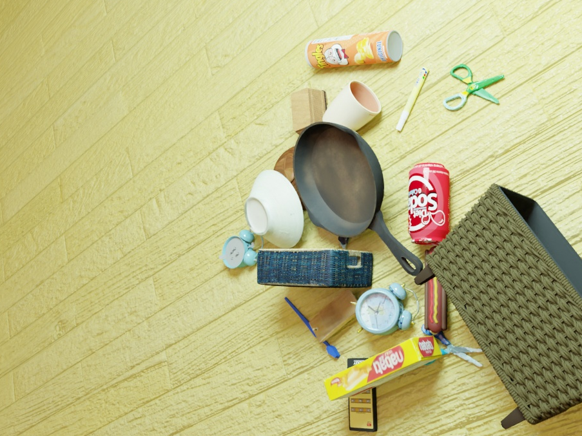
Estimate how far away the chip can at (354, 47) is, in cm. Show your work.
Opposite edges: (305, 55), (402, 45)
Physical span parallel to the image plane ≈ 20.5 cm
Span in pixels = √((402 - 305)² + (55 - 45)²) = 98 px
Focal length ≈ 590 px
Distance from the camera = focal length × physical span / span in pixels = 590 × 20.5 / 98 = 123.4 cm
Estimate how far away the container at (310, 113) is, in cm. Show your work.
Opposite edges: (299, 90), (299, 133)
Physical span parallel to the image plane ≈ 9.3 cm
Span in pixels = 133 - 90 = 43 px
Distance from the camera = focal length × physical span / span in pixels = 590 × 9.3 / 43 = 127.6 cm
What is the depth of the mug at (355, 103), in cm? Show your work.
Opposite edges: (324, 121), (363, 83)
Physical span parallel to the image plane ≈ 11.3 cm
Span in pixels = √((363 - 324)² + (121 - 83)²) = 54 px
Distance from the camera = focal length × physical span / span in pixels = 590 × 11.3 / 54 = 123.5 cm
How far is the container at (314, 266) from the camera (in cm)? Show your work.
Opposite edges: (257, 268), (373, 268)
Physical span parallel to the image plane ≈ 22.6 cm
Span in pixels = 373 - 257 = 116 px
Distance from the camera = focal length × physical span / span in pixels = 590 × 22.6 / 116 = 114.9 cm
